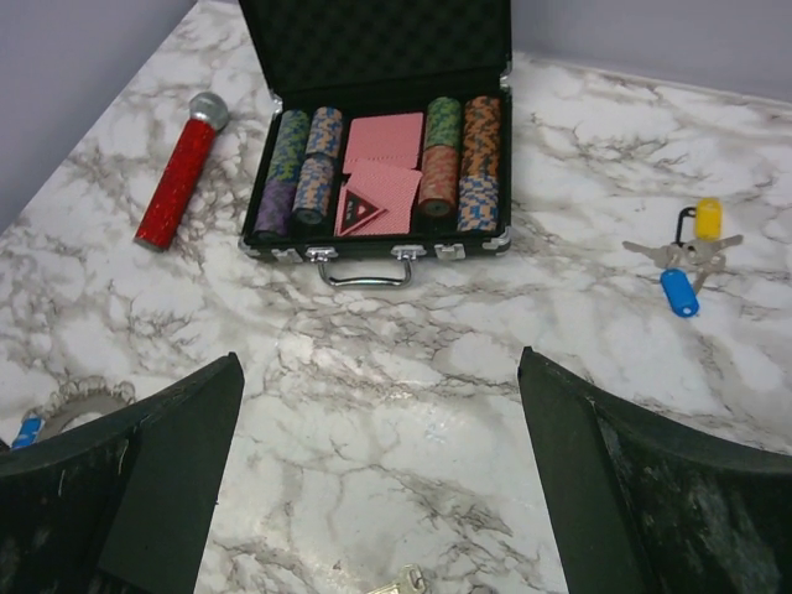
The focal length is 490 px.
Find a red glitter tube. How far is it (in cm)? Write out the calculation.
Position in the image: (161, 222)
Opposite edges: (167, 165), (198, 177)
Apparent size = sqrt((198 - 167)**2 + (177 - 165)**2) = 33 px
Actual size ~ 4.1 cm
Distance = focal length * actual size / apparent size = 490 * 4.1 / 33 = 60.9 cm
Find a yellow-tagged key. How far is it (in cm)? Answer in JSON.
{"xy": [708, 210], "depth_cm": 46.4}
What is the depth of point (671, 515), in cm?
6.8
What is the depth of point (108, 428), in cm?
9.1
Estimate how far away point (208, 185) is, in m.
0.648
